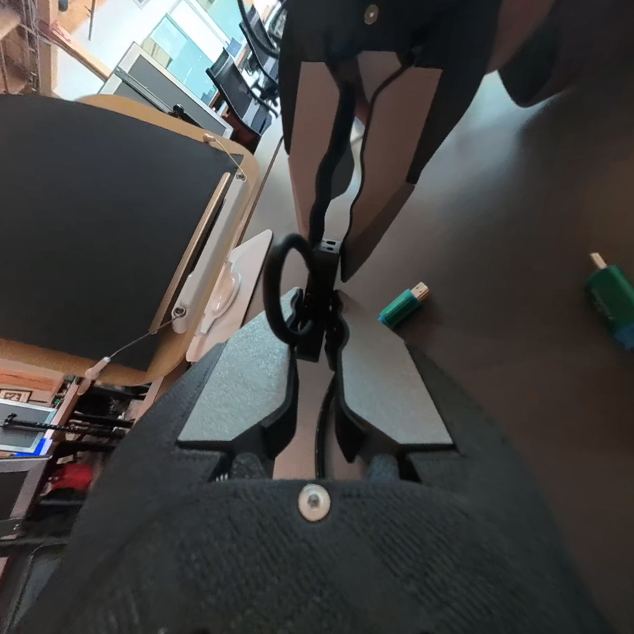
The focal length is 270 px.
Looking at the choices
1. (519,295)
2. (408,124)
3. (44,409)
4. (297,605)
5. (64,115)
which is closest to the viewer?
(297,605)

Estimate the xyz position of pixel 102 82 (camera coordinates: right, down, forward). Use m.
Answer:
(-3.882, -4.240, 4.807)

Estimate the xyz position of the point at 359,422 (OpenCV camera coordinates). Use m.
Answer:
(0.011, 0.027, 0.068)

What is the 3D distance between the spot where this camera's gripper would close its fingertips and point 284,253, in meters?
0.072

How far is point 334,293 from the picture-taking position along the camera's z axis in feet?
0.410

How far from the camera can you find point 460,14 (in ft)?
0.319

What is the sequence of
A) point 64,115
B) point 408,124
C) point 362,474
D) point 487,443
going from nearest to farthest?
point 487,443 → point 408,124 → point 362,474 → point 64,115

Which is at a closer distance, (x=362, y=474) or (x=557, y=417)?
(x=557, y=417)

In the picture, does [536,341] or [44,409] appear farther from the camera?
[44,409]

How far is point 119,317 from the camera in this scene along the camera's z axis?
25.3 cm

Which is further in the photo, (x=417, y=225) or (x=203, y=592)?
(x=417, y=225)

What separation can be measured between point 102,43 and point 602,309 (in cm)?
795.7

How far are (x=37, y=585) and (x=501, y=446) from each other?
0.464m

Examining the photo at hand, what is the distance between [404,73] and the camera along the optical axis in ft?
0.361

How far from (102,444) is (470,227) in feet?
8.802

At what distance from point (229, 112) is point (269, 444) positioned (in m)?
3.020

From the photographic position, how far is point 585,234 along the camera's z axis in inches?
5.36

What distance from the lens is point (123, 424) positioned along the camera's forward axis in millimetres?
2098

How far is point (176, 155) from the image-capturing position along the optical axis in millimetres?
326

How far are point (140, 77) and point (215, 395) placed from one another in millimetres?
1048

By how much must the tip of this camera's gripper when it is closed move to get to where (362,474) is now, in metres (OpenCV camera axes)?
(0.028, 0.113, 0.014)

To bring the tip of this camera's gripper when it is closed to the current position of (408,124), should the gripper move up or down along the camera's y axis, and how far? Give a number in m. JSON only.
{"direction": "up", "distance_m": 0.068}

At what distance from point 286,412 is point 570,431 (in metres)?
0.123

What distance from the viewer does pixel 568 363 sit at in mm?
120

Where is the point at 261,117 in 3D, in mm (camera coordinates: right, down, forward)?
(-532, -1920, 2558)

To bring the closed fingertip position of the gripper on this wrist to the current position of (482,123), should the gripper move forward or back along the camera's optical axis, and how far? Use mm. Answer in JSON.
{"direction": "forward", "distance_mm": 63}

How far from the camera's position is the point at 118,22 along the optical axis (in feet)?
15.933
